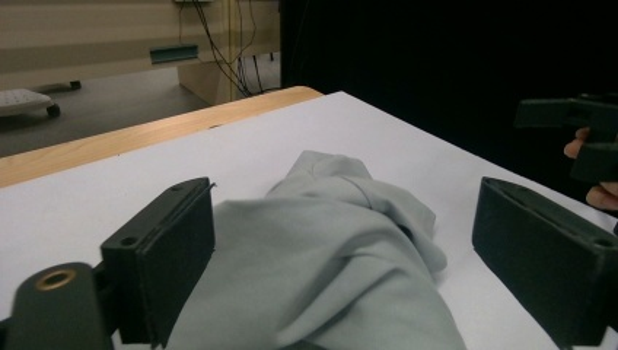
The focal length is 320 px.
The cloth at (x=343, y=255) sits 0.19 meters from the camera.
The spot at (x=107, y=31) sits 1.16 meters from the camera.
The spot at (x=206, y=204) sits 0.09 meters from the camera.
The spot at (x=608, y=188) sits 0.25 meters from the camera.
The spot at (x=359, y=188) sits 0.22 meters from the camera.
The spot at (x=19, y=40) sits 1.01 meters from the camera.
